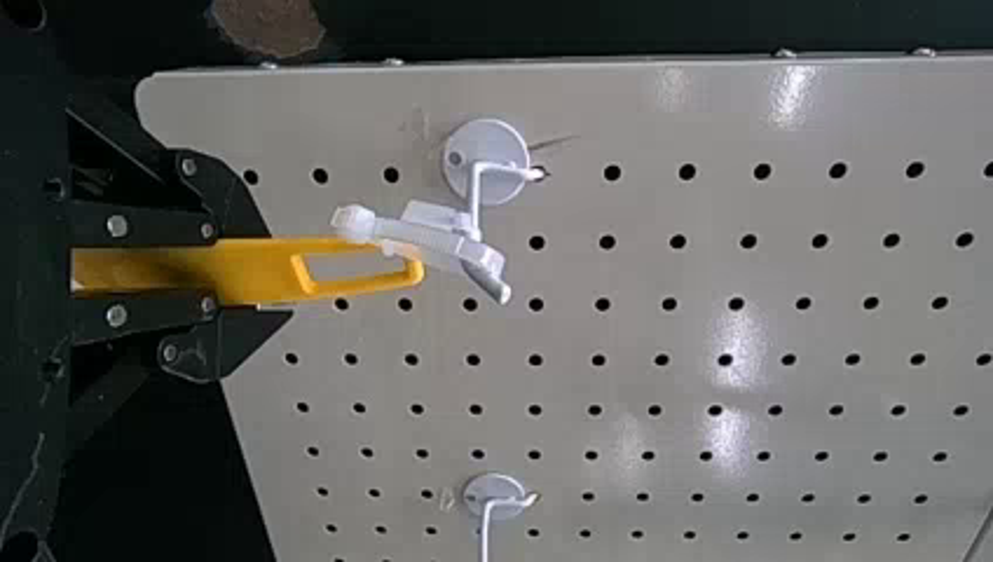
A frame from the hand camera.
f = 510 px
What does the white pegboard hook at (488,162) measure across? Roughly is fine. Around 3 cm, I'd say.
